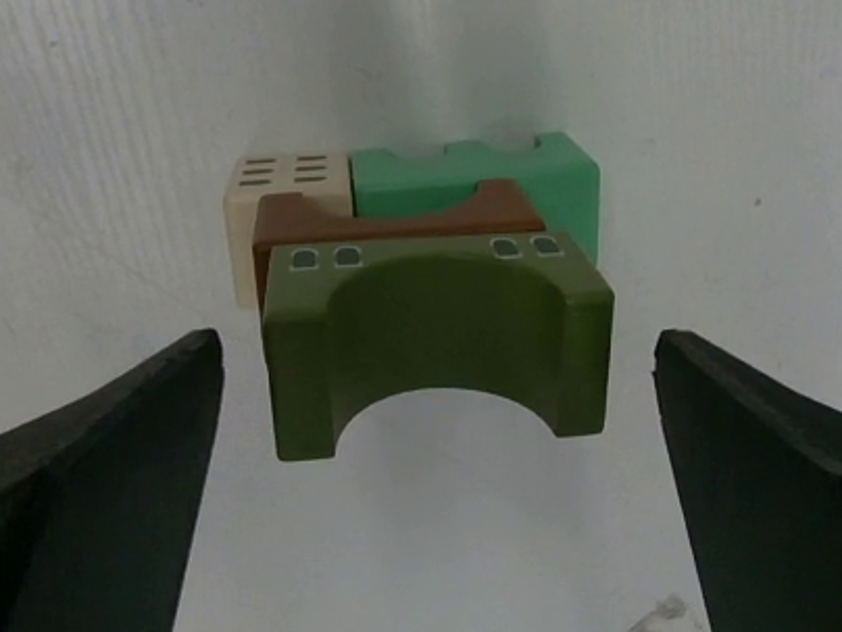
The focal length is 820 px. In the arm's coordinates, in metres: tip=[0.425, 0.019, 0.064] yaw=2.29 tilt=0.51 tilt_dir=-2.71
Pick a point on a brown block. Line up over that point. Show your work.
Brown block: pixel (499, 207)
Going straight down, the gripper lands at: (442, 315)
Offset right in the picture: about 0.016 m
Offset up in the picture: about 0.010 m
Picture right, in the arm's axes = (cos(yaw), sin(yaw)) = (cos(2.29), sin(2.29)) = (-0.659, 0.752)
Picture up, in the arm's axes = (-sin(yaw), cos(yaw)) = (-0.752, -0.659)
Move = offset right * picture right + offset up * picture up = 0.016 * (-0.659, 0.752) + 0.010 * (-0.752, -0.659) = (-0.018, 0.005) m
New position = tip + move = (0.425, 0.019) + (-0.018, 0.005) = (0.407, 0.024) m
Length of the move = sqrt((-0.018)^2 + 0.005^2) = 0.019 m
Already lined up (within 0.02 m)? 0.019 < 0.02, so yes
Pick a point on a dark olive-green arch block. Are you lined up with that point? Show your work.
Dark olive-green arch block: pixel (367, 322)
Going straight down, the gripper lands at: (442, 315)
Offset right in the picture: about -0.013 m
Offset up in the picture: about 0.000 m
Picture right, in the arm's axes = (cos(yaw), sin(yaw)) = (cos(2.29), sin(2.29)) = (-0.659, 0.752)
Picture up, in the arm's axes = (-sin(yaw), cos(yaw)) = (-0.752, -0.659)
Move = offset right * picture right + offset up * picture up = -0.013 * (-0.659, 0.752) + 0.000 * (-0.752, -0.659) = (0.009, -0.010) m
New position = tip + move = (0.425, 0.019) + (0.009, -0.010) = (0.434, 0.009) m
Length of the move = sqrt(0.009^2 + (-0.010)^2) = 0.013 m
Lined up (within 0.02 m)? 0.013 < 0.02, so yes
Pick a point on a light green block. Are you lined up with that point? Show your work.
Light green block: pixel (557, 176)
Going straight down, the gripper lands at: (442, 315)
Offset right in the picture: about 0.035 m
Offset up in the picture: about 0.009 m
Picture right, in the arm's axes = (cos(yaw), sin(yaw)) = (cos(2.29), sin(2.29)) = (-0.659, 0.752)
Picture up, in the arm's axes = (-sin(yaw), cos(yaw)) = (-0.752, -0.659)
Move = offset right * picture right + offset up * picture up = 0.035 * (-0.659, 0.752) + 0.009 * (-0.752, -0.659) = (-0.030, 0.020) m
New position = tip + move = (0.425, 0.019) + (-0.030, 0.020) = (0.395, 0.039) m
Length of the move = sqrt((-0.030)^2 + 0.020^2) = 0.036 m
Lined up (within 0.02 m)? 0.036 >= 0.02, so no
